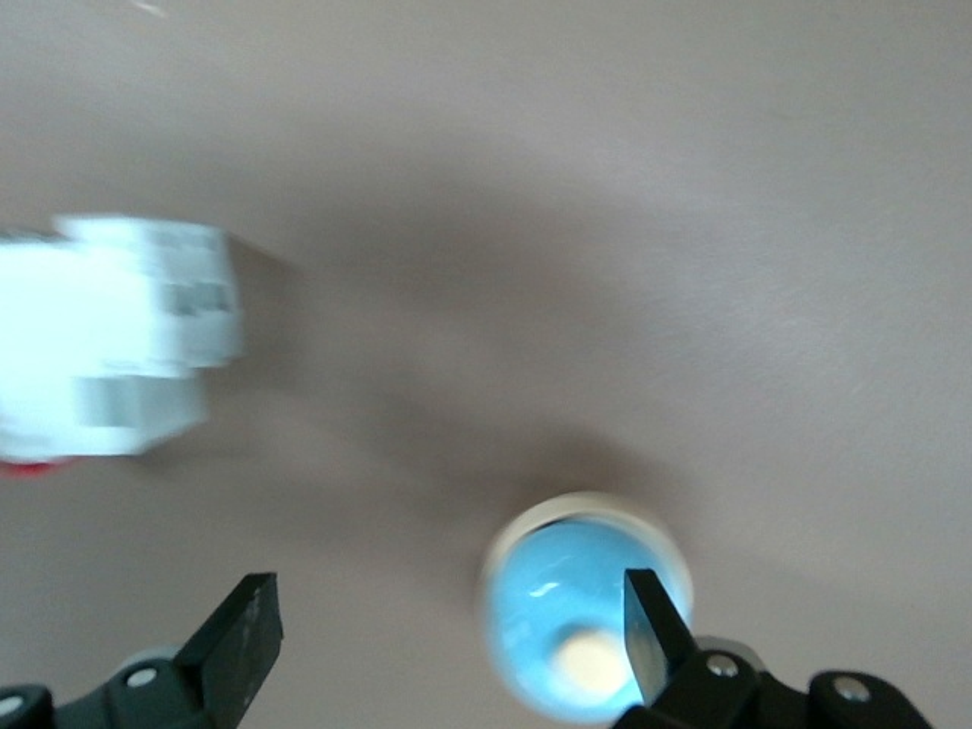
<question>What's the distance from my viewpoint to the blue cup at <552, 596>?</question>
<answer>It's roughly 168 millimeters from the lens.</answer>
